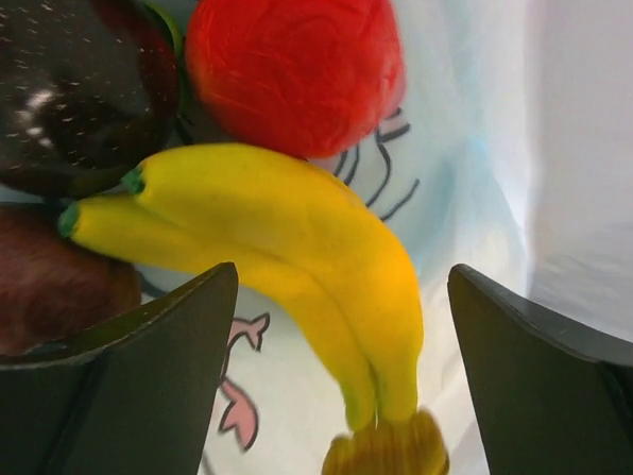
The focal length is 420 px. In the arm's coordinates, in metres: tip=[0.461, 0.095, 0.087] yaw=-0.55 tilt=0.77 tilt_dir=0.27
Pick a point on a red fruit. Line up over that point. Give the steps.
Red fruit: pixel (293, 49)
Going straight down, the gripper lands at: (333, 260)
Gap right in the image ≈ -0.008 m
Gap up in the image ≈ 0.071 m
Image right, in the arm's axes = (cos(yaw), sin(yaw)) = (cos(-0.55), sin(-0.55)) = (0.853, -0.523)
Image up, in the arm's axes = (-sin(yaw), cos(yaw)) = (0.523, 0.853)
Move = gap right × image right + gap up × image up = -0.008 × (0.853, -0.523) + 0.071 × (0.523, 0.853) = (0.030, 0.065) m
Goal = tip + move = (0.461, 0.095) + (0.030, 0.065) = (0.491, 0.160) m
Distance to move = √(0.030² + 0.065²) = 0.072 m
Lined up before the move (within 0.02 m)? 0.072 ≥ 0.02, so no
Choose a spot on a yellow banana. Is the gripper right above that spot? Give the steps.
Yellow banana: pixel (107, 224)
Going straight down, the gripper lands at: (333, 260)
Gap right in the image ≈ -0.066 m
Gap up in the image ≈ 0.019 m
Image right, in the arm's axes = (cos(yaw), sin(yaw)) = (cos(-0.55), sin(-0.55)) = (0.853, -0.523)
Image up, in the arm's axes = (-sin(yaw), cos(yaw)) = (0.523, 0.853)
Move = gap right × image right + gap up × image up = -0.066 × (0.853, -0.523) + 0.019 × (0.523, 0.853) = (-0.046, 0.051) m
Goal = tip + move = (0.461, 0.095) + (-0.046, 0.051) = (0.415, 0.146) m
Distance to move = √((-0.046)² + 0.051²) = 0.069 m
Lined up (within 0.02 m)? 0.069 ≥ 0.02, so no
